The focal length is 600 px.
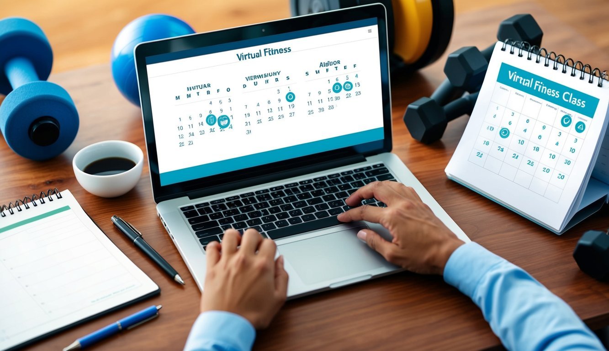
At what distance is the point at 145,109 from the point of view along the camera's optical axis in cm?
99

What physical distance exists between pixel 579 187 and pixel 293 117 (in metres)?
0.49

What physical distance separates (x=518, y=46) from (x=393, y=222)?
417 millimetres

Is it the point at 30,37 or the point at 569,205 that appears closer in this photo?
the point at 569,205

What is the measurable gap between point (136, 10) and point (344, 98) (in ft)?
6.73

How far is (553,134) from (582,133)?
5 cm

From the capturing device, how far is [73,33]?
270 centimetres

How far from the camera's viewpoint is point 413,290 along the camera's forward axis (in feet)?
2.97

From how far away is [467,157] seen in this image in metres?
1.12

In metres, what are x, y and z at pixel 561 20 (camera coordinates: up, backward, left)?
(0.42, -1.65, -0.70)

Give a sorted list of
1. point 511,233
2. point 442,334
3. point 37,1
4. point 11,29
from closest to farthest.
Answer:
point 442,334 < point 511,233 < point 11,29 < point 37,1

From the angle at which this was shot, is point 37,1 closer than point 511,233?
No

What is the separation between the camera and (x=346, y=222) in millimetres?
1009

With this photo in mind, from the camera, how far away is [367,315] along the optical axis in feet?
2.83

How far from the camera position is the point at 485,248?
0.98m

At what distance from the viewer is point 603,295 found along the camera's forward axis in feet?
2.94

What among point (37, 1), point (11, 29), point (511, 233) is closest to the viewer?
point (511, 233)

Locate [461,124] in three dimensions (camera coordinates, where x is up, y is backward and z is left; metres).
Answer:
(0.11, -1.32, -0.34)

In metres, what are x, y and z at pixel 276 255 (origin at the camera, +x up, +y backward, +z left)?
(-0.13, -0.95, 0.04)

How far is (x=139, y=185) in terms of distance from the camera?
1.14 m

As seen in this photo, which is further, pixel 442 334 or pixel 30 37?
pixel 30 37

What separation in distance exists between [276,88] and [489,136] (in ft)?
1.31

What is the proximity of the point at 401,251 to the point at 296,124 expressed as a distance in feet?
1.04
